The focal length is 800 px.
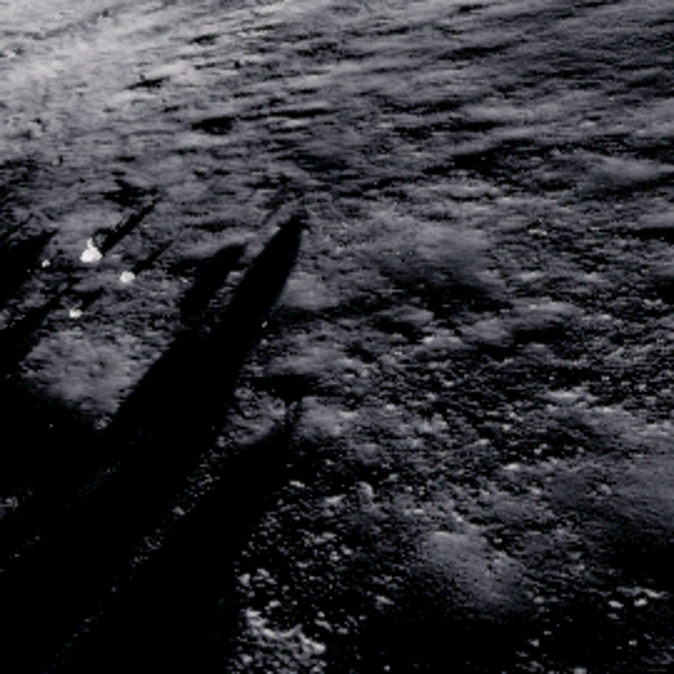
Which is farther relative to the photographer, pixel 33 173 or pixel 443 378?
pixel 33 173

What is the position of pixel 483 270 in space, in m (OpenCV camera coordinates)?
(1.50, -0.74, 8.50)

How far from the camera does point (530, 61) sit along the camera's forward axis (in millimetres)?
13165

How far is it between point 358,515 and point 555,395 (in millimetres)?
1860

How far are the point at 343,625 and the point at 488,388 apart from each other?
7.83ft

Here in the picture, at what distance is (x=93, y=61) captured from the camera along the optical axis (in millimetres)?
23705

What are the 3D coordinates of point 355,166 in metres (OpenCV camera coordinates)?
(0.27, -2.54, 11.56)

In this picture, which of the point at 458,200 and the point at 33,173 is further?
the point at 33,173

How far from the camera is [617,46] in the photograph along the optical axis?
12.7 m

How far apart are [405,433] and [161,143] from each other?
34.0 ft

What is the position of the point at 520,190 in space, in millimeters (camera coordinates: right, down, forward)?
(2194, -1804, 9693)

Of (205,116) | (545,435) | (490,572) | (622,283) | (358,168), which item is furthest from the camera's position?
(205,116)

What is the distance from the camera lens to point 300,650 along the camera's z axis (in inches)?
212

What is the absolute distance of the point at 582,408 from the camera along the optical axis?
6544 mm

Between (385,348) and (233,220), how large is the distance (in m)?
4.13

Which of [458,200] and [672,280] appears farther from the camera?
[458,200]

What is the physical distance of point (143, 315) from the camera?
946cm

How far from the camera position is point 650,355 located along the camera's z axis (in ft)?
22.5

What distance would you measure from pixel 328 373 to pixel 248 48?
14.3m

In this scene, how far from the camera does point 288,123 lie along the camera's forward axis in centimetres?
1403

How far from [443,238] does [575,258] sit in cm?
155

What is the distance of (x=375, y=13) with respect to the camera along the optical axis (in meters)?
18.6

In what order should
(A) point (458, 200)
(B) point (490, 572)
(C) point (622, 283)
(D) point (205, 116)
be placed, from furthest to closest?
1. (D) point (205, 116)
2. (A) point (458, 200)
3. (C) point (622, 283)
4. (B) point (490, 572)
